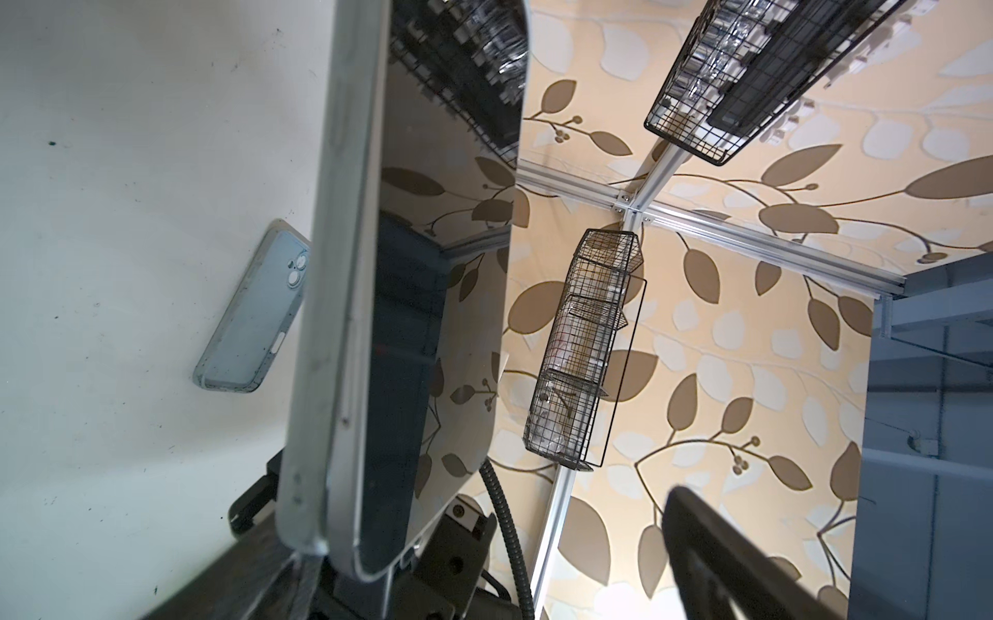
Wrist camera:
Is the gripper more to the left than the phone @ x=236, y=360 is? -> no
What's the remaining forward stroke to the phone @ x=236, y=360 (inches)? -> 8.2 inches ahead.
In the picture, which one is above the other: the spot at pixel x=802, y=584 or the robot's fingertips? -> In the picture, the robot's fingertips are above the spot at pixel x=802, y=584.
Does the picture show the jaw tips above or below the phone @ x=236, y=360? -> In the picture, the jaw tips are below the phone @ x=236, y=360.
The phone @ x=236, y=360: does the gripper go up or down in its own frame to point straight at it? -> It's down.
